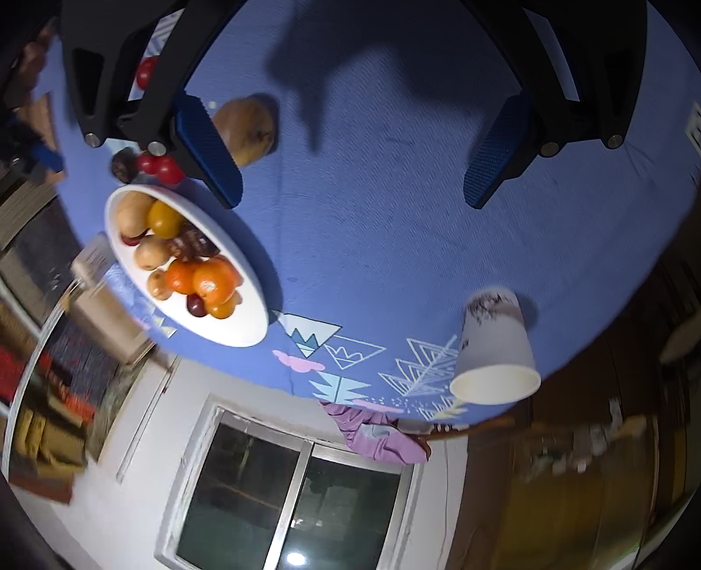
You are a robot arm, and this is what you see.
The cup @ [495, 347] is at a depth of 0.166 metres.
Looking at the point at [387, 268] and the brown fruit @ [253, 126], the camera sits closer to the brown fruit @ [253, 126].
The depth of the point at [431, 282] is 0.224 metres.
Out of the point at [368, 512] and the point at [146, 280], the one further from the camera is the point at [368, 512].
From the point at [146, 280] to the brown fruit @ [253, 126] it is 0.326 metres.
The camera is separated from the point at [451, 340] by 0.279 metres.
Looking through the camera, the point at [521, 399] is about 0.742 metres away.
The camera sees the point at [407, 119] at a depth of 0.134 metres.
